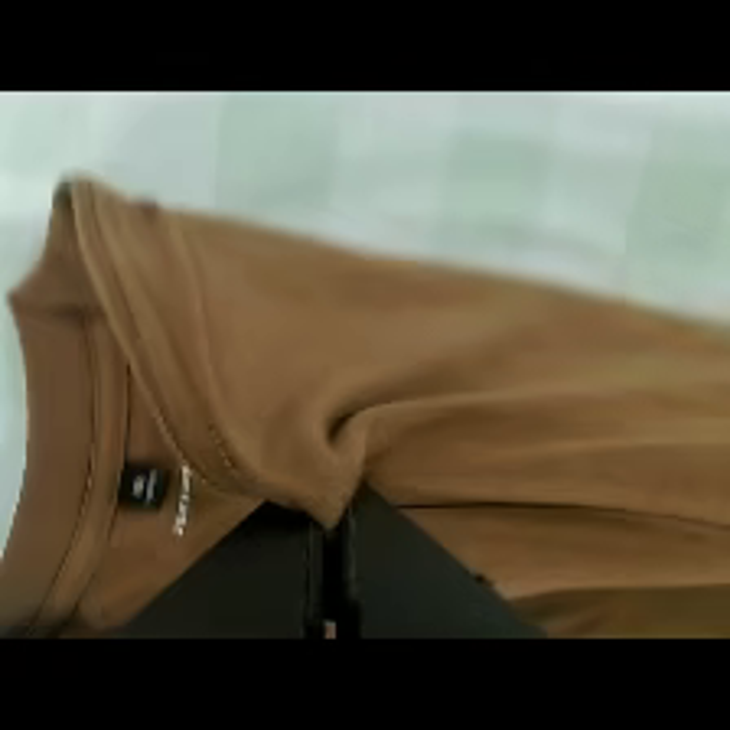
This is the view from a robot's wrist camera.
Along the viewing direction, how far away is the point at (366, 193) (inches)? ~10.3 inches
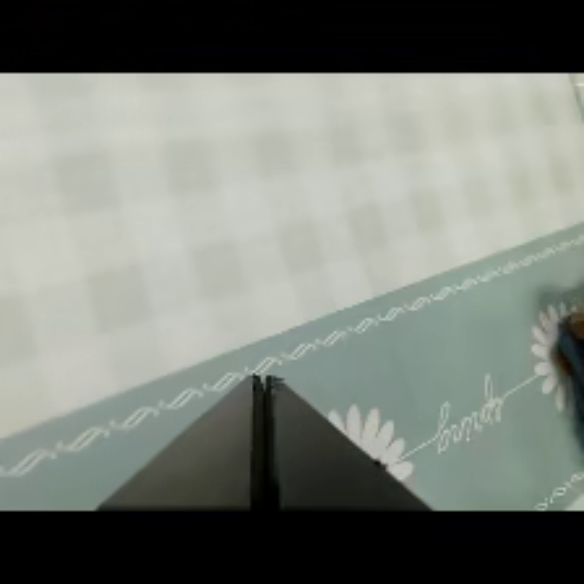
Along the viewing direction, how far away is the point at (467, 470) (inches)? ~22.0 inches
